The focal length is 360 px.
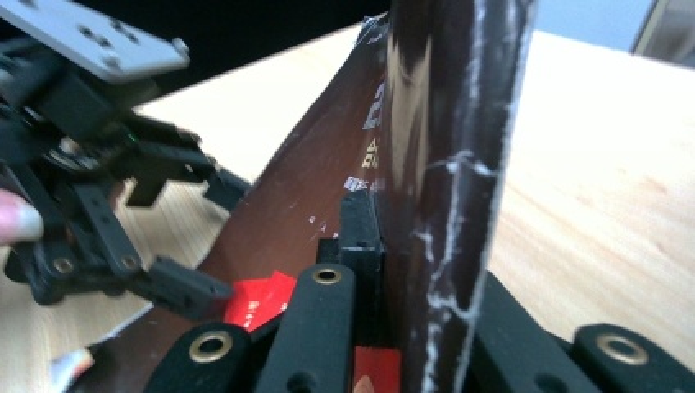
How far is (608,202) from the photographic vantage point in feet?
0.764

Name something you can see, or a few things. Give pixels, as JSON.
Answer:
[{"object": "thin pages", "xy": [443, 164]}]

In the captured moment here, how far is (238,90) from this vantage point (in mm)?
404

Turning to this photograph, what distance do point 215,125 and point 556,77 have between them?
13.51 inches

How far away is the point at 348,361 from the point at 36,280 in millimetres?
145

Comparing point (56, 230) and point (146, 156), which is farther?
point (146, 156)

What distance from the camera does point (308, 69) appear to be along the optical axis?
42.2 centimetres

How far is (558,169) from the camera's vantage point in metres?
0.260

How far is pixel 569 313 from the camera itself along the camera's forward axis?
7.17 inches

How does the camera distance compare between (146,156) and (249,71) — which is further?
(249,71)

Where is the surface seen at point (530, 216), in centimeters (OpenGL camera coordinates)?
(12.0, -1.4, -23.1)

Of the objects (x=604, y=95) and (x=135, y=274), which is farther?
(x=604, y=95)

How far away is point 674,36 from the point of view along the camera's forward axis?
1.278 m

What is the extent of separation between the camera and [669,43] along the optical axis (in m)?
1.285

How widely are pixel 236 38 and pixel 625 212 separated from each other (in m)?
1.412

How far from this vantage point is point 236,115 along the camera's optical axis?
363 millimetres

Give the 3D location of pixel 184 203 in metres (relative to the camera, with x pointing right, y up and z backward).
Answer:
(-0.126, -0.006, -0.276)

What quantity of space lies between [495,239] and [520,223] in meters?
0.022
